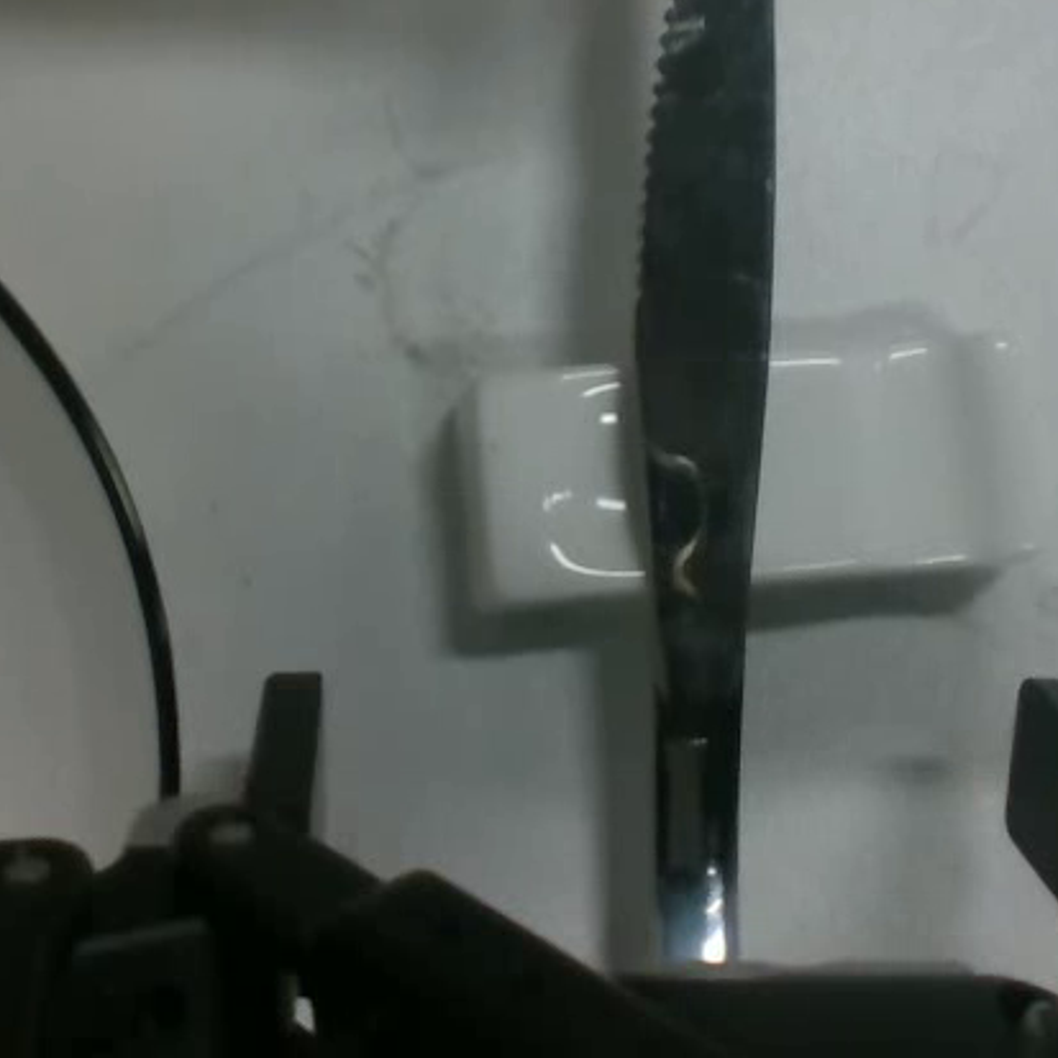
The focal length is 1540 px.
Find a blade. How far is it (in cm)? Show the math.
Position in the image: (710, 188)
Opposite edges: (641, 391), (764, 396)
Size in the image = sqrt((764 - 641)**2 + (396 - 391)**2) = 123 px
Real size ~ 1.6 cm
Distance from the camera = focal length * real size / size in the image = 1540 * 1.6 / 123 = 20.0 cm
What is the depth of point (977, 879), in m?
0.20
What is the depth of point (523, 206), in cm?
21.9
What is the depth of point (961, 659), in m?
0.21
